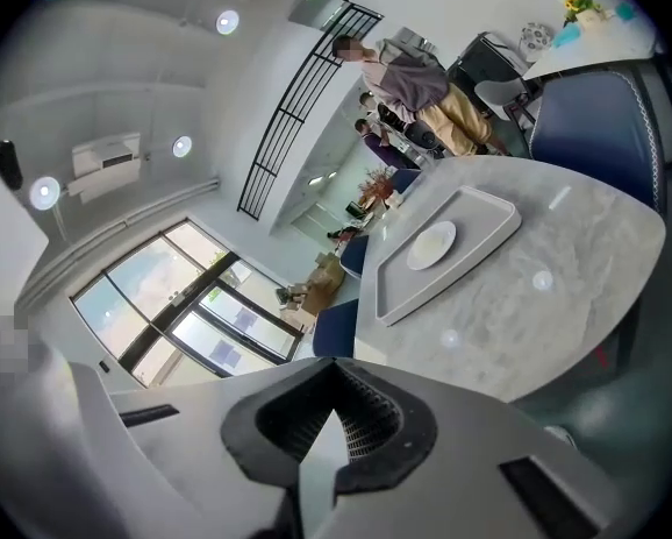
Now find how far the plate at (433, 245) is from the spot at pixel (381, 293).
approximately 19 cm
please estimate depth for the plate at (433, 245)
approximately 42 cm
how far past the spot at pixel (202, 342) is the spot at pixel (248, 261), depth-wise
approximately 149 cm
